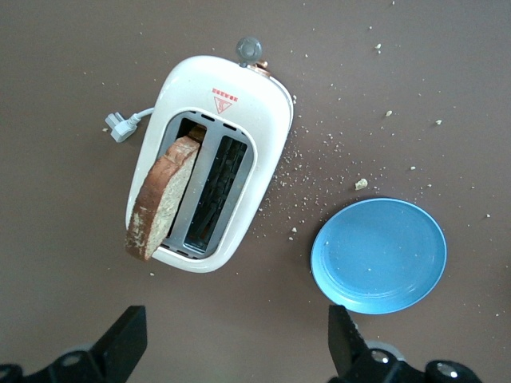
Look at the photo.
Prompt: Moving the blue plate at <378, 258> horizontally to reach the bread slice at <162, 191>: right or left?
Response: left

Prompt: With the blue plate at <378, 258> as the goal, is the required motion of the toaster at <236, 101> to the left or to the right in the image?
Response: right

Prompt: depth relative to the camera, the blue plate at <378, 258> vs the toaster at <236, 101>: farther or closer?
Response: farther

Prompt: If the bread slice at <162, 191> were slid to the toaster at <236, 101>, which way would it move in the image, down or up?
Response: up

Prompt: From the camera's viewpoint, does the bread slice at <162, 191> sit closer or farther than the blue plate at <378, 258>?
Response: closer

